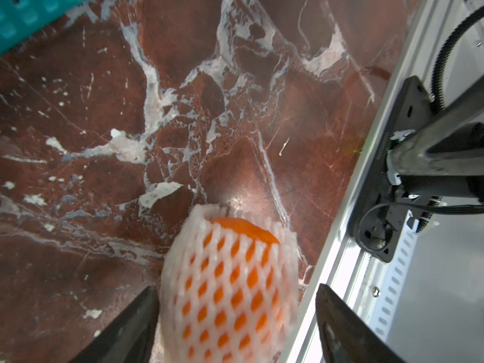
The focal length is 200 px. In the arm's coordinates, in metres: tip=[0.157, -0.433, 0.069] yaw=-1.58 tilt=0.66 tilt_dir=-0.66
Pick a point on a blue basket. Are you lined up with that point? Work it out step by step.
Blue basket: at (8, 23)
Going straight down, the gripper lands at: (236, 295)
Error right in the picture ≈ -0.099 m
Error up in the picture ≈ 0.120 m
Picture right, in the arm's axes = (cos(yaw), sin(yaw)) = (cos(-1.58), sin(-1.58)) = (-0.009, -1.000)
Picture up, in the arm's axes = (-sin(yaw), cos(yaw)) = (1.000, -0.009)
Move = error right * picture right + error up * picture up = -0.099 * (-0.009, -1.000) + 0.120 * (1.000, -0.009) = (0.121, 0.098) m
Target = tip + move = (0.157, -0.433) + (0.121, 0.098) = (0.278, -0.335) m
Distance to move = sqrt(0.121^2 + 0.098^2) = 0.156 m
Lined up (within 0.02 m)? 0.156 >= 0.02, so no
